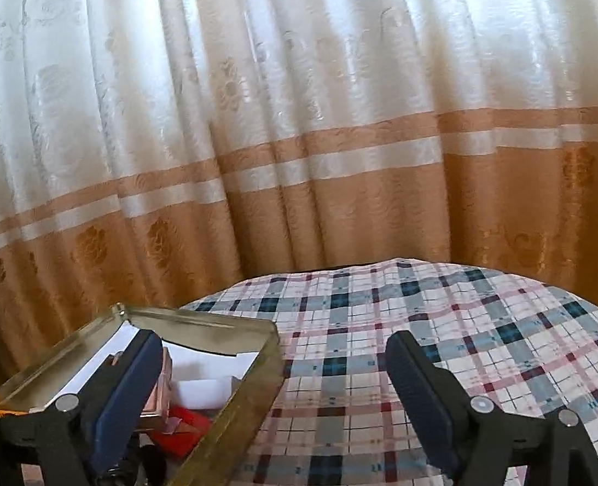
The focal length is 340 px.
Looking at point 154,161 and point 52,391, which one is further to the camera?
point 154,161

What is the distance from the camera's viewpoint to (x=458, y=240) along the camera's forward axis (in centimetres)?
48.8

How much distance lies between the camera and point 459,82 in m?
0.39

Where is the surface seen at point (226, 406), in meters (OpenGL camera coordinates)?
(-0.041, -0.096, -0.178)

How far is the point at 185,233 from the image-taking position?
1.844 feet

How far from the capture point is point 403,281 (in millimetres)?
373

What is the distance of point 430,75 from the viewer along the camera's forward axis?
427 millimetres

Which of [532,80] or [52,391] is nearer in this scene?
[52,391]

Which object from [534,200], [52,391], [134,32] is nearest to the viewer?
[52,391]

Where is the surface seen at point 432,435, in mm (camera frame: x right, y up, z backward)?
(36, -50, -72)

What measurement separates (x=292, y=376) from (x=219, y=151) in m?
0.35

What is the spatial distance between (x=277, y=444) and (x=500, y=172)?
521 millimetres

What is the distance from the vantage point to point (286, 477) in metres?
0.17

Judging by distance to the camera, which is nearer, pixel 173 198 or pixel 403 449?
pixel 403 449

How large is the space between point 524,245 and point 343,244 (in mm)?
350

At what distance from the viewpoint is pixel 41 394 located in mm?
216

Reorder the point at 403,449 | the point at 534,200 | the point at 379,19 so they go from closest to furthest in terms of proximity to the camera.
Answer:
1. the point at 403,449
2. the point at 379,19
3. the point at 534,200

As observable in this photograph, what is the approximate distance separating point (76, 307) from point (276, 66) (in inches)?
25.80

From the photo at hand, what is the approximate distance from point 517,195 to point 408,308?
13.47 inches

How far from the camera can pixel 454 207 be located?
47.5 cm

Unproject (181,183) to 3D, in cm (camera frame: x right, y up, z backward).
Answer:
(-20.0, 10.3, -54.5)

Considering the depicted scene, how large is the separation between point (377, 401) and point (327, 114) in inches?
13.66

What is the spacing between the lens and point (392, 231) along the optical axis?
1.514 feet
